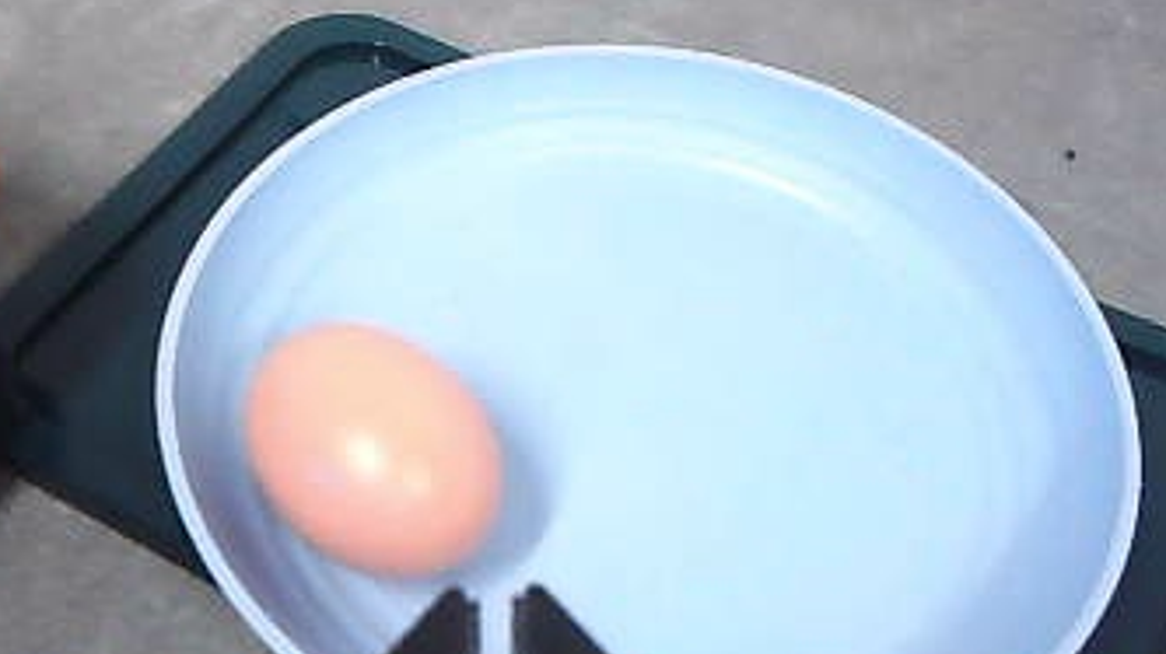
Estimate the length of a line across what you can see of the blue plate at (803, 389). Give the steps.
Physical size ≈ 19.5 cm
Opposite edges: (181, 285), (1129, 535)
Apparent size = √((1129 − 181)² + (535 − 285)²) = 980 px
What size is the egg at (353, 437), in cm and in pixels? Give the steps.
Physical size ≈ 5.4 cm
Opposite edges: (254, 371), (487, 526)
Apparent size = √((487 − 254)² + (526 − 371)²) = 280 px
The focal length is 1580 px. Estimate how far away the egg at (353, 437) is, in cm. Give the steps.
Depth = focal length × physical size / apparent size = 1580 × 5.4 / 280 = 30.5 cm
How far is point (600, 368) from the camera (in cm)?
35.3
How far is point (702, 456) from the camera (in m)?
0.34
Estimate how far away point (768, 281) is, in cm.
37.0
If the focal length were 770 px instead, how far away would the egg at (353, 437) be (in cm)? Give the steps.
Depth = focal length × physical size / apparent size = 770 × 5.4 / 280 = 14.8 cm
